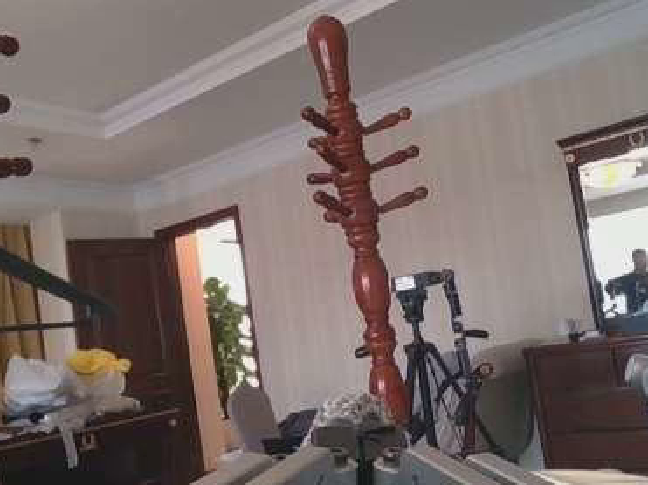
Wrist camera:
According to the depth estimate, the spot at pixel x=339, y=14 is 3.23 meters from the camera.
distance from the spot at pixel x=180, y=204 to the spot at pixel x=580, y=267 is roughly 3.11 meters
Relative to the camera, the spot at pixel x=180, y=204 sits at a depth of 5.40 meters.
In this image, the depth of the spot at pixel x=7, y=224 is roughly 5.22 meters.
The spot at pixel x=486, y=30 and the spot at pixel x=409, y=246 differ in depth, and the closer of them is the spot at pixel x=486, y=30.
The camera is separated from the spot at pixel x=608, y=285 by 3.40 meters.
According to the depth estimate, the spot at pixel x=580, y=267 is 3.52 meters from the camera.
